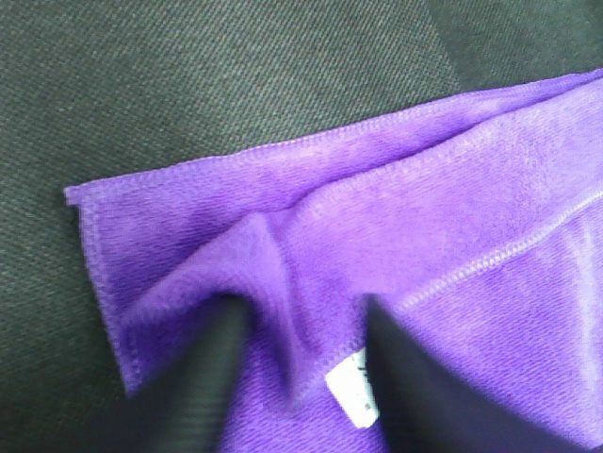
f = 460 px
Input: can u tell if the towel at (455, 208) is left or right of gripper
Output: right
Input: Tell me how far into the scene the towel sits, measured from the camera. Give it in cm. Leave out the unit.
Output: 19.6
